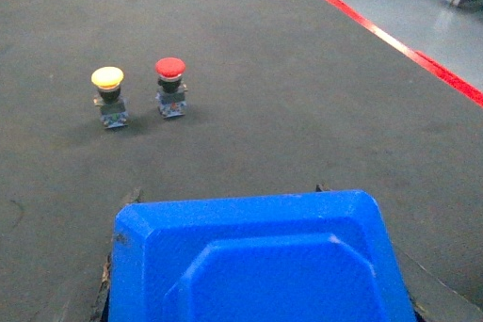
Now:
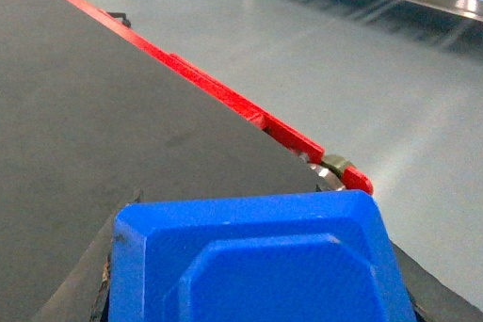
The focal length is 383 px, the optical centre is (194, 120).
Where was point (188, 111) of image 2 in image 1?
[444, 105]
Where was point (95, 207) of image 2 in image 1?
[364, 160]
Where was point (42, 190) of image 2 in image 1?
[314, 135]
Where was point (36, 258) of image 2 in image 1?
[318, 183]
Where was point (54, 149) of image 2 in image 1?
[318, 105]
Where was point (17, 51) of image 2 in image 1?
[269, 21]
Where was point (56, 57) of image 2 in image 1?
[304, 33]
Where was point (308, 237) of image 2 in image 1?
on the gripper
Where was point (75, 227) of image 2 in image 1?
[349, 171]
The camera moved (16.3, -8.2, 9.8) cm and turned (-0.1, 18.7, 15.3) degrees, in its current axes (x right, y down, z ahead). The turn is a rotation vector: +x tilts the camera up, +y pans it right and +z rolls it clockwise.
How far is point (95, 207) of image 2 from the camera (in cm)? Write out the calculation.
Same point in image 1: (364, 160)
Lens distortion: small
Corrected for the turn = (364, 160) rotated by (0.1, -18.7, -15.3) degrees = (234, 129)
Shift in x = 234 - 95 = 139 px
Pixels from centre = 234 - 194 = 40 px
Depth = (focal length · move right - pixels from centre · move ahead) / shift = (383 · 16.3 - 40 · 9.8) / 139 = (6242.9 - 392) / 139 = 5850.9 / 139 = 42.1 cm
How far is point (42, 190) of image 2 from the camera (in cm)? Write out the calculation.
Same point in image 1: (314, 135)
Lens distortion: small
Corrected for the turn = (314, 135) rotated by (0.1, -18.7, -15.3) degrees = (186, 119)
Shift in x = 186 - 42 = 144 px
Pixels from centre = 186 - 194 = -8 px
Depth = (focal length · move right - pixels from centre · move ahead) / shift = (383 · 16.3 - (-8) · 9.8) / 144 = (6242.9 - (-78.4)) / 144 = 6321.3 / 144 = 43.9 cm
